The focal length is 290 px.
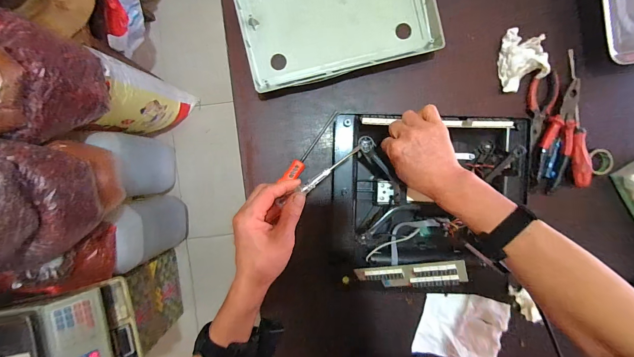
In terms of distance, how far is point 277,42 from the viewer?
21.18 inches

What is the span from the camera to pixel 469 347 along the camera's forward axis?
55.3 centimetres

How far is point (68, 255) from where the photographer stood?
2.501 ft

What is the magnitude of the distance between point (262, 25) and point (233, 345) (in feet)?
1.705

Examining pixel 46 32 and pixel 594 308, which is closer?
pixel 594 308

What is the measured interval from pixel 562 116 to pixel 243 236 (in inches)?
23.31

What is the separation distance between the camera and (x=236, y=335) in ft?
1.094

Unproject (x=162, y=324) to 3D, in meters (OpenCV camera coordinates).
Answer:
(-0.611, 0.576, 1.135)

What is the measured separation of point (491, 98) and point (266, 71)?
427mm

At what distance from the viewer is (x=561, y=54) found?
1.754 feet

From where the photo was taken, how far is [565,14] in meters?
0.534

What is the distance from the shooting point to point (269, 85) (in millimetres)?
524

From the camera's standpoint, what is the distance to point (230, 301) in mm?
330

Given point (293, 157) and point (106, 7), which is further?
point (106, 7)

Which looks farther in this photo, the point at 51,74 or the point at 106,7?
the point at 106,7

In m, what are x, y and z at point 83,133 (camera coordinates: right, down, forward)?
(-0.708, -0.136, 0.869)

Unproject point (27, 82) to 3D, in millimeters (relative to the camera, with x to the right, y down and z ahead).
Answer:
(-667, -222, 662)

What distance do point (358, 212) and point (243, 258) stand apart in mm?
263

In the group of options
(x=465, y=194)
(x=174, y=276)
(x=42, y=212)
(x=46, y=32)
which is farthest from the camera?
(x=174, y=276)

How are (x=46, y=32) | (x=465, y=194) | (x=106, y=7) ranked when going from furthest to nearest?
1. (x=106, y=7)
2. (x=46, y=32)
3. (x=465, y=194)

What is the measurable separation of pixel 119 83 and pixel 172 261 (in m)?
0.751

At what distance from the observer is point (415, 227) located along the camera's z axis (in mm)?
512

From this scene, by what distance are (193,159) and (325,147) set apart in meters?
0.988
